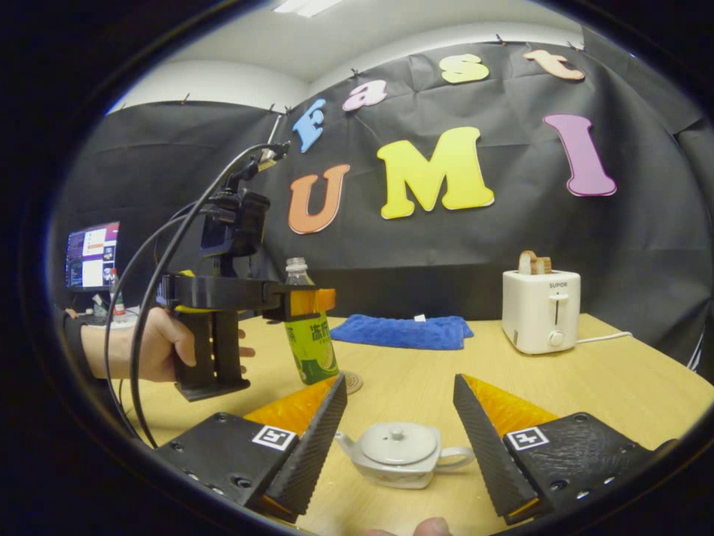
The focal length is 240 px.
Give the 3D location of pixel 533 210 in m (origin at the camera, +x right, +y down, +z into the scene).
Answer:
(0.440, -0.175, 0.468)

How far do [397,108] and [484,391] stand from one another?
1023 mm

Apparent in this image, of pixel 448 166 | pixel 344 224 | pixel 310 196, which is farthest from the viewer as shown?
pixel 310 196

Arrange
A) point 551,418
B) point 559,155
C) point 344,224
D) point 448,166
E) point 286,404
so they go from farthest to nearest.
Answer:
point 344,224 → point 448,166 → point 559,155 → point 286,404 → point 551,418

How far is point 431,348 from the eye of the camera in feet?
1.470

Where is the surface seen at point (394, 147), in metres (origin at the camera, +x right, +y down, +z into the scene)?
(0.111, -0.484, 0.734)

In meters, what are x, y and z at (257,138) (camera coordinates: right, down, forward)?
(-0.674, -0.909, 1.195)

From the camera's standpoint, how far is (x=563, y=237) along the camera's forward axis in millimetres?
425

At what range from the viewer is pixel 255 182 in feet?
3.846

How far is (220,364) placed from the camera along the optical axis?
6.69 inches

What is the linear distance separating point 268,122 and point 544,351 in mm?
1812

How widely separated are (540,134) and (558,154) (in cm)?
10.0

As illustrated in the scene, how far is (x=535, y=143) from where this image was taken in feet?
1.432

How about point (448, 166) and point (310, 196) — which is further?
point (310, 196)

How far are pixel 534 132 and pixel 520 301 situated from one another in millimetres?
569

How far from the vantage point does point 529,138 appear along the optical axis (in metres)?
0.449

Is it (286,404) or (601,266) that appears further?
(601,266)

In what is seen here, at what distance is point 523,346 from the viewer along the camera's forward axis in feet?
1.073

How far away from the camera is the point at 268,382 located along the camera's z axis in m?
0.339

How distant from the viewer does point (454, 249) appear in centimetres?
61.4

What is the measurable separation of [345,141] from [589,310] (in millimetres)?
1117

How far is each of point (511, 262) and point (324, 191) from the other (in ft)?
2.418

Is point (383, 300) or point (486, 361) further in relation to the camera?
point (383, 300)
